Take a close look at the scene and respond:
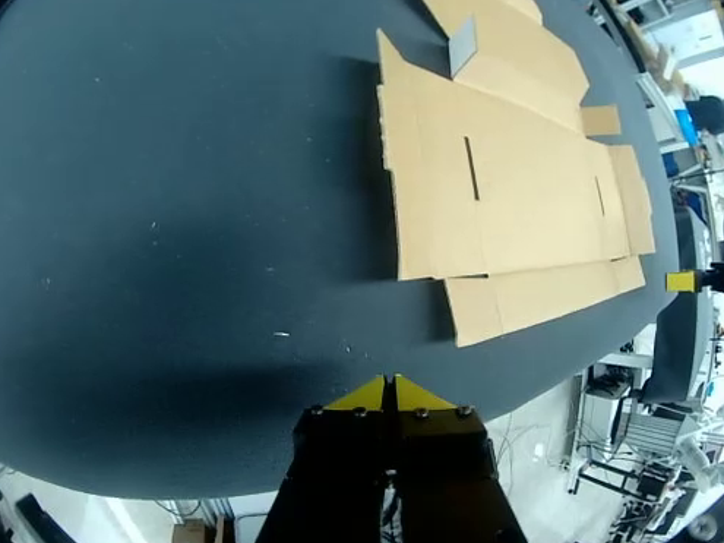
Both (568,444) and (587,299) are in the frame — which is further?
(568,444)

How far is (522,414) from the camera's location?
3.901 ft

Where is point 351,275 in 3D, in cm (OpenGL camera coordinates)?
(-0.5, -0.2, -14.9)

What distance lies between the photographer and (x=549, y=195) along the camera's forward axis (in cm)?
21.0

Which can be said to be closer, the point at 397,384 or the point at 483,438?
the point at 483,438

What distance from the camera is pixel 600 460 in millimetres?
1084

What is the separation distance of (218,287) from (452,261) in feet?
0.40

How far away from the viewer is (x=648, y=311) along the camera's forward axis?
0.998 ft

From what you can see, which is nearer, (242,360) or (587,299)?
(242,360)

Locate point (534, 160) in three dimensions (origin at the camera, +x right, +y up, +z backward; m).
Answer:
(0.136, 0.090, -0.206)

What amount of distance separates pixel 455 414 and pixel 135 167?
6.58 inches

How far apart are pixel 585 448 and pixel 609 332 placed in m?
1.65

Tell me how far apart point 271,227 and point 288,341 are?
0.173 ft

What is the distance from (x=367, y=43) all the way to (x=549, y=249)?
0.20 metres

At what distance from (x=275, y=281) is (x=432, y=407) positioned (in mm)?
87

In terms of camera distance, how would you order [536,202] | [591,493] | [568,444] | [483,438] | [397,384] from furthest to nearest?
[591,493] > [568,444] > [536,202] > [397,384] > [483,438]

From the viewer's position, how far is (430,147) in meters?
0.17

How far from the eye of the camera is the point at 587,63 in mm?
295

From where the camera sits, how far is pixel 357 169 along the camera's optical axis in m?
0.15

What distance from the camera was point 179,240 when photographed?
0.396 feet

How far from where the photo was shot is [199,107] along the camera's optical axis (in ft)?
0.41

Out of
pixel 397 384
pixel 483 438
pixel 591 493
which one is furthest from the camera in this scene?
pixel 591 493

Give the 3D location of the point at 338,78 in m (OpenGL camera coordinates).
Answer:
(-0.016, 0.111, -0.152)
